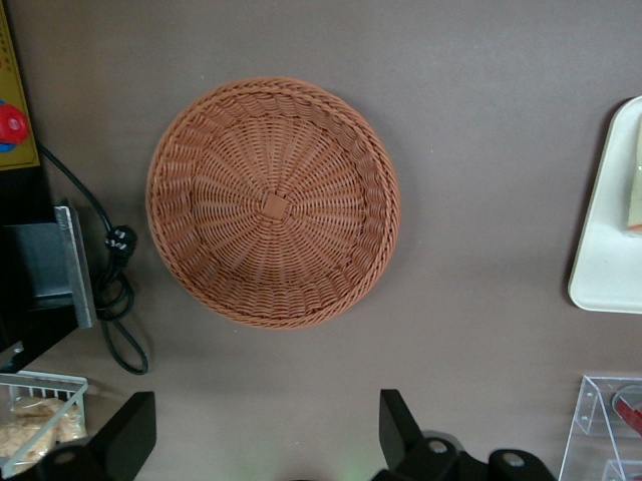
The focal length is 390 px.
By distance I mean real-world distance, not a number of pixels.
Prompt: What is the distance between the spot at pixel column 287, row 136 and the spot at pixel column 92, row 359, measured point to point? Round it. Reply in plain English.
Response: My estimate is 43 centimetres.

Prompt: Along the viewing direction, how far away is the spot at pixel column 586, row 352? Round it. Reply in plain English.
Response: Its depth is about 53 centimetres.

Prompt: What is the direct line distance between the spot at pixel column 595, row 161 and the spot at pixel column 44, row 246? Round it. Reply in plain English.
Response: I get 64 centimetres.

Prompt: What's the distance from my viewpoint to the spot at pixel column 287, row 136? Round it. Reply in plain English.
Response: About 45 centimetres from the camera.

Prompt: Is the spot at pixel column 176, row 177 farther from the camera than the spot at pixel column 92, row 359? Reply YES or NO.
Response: NO

